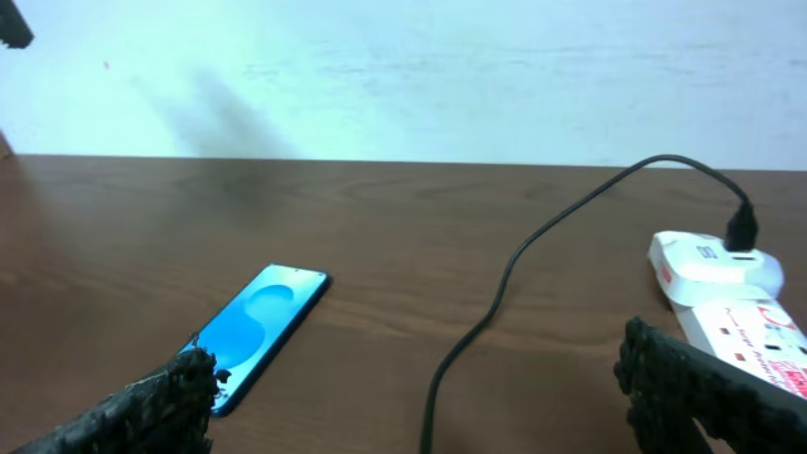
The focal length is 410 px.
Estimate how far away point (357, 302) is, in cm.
36.5
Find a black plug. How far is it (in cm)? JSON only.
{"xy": [740, 231], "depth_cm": 28.1}
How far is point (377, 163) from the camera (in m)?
0.639
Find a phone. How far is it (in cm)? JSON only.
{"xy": [247, 332], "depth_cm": 33.0}
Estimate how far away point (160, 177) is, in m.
0.670
